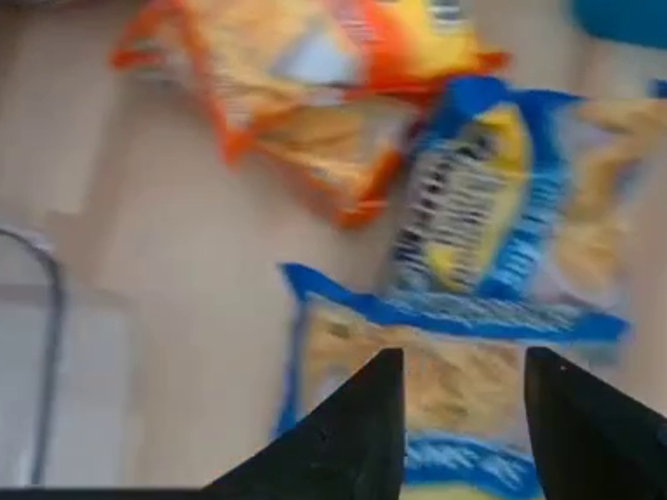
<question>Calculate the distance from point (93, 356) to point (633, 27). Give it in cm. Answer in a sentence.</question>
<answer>The distance separating point (93, 356) and point (633, 27) is roughly 29.4 cm.</answer>
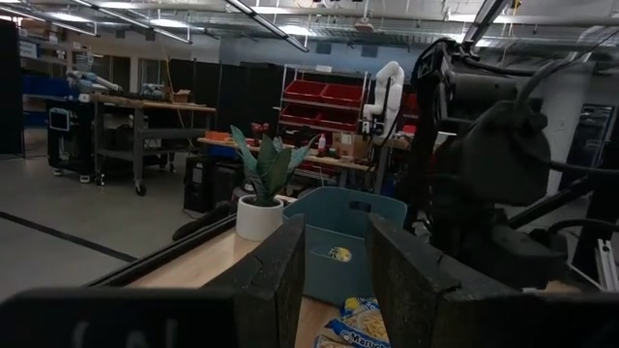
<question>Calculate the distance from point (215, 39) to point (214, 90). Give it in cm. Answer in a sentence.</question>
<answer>The distance separating point (215, 39) and point (214, 90) is roughly 127.6 cm.</answer>
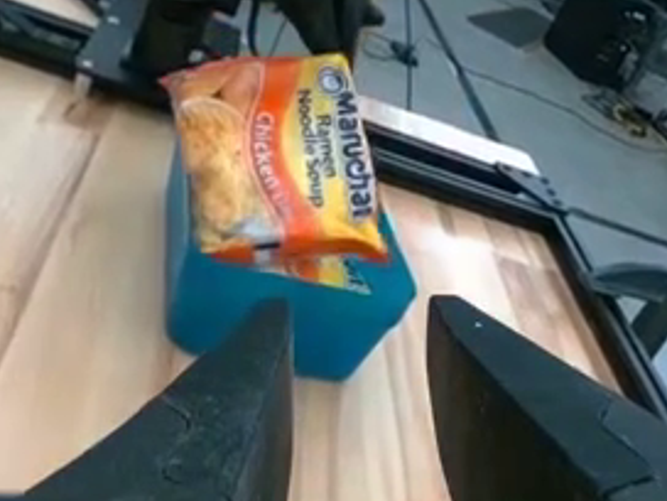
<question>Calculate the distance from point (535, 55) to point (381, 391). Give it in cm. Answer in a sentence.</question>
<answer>The distance separating point (535, 55) and point (381, 391) is roughly 442.2 cm.</answer>
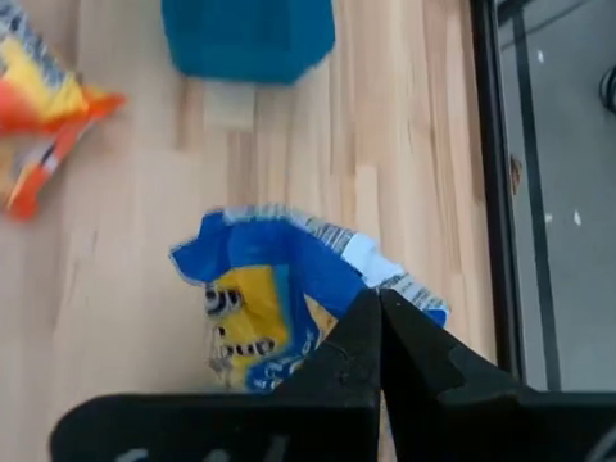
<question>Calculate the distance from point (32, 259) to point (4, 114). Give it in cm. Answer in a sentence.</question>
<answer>The distance separating point (32, 259) and point (4, 114) is roughly 10.2 cm.</answer>
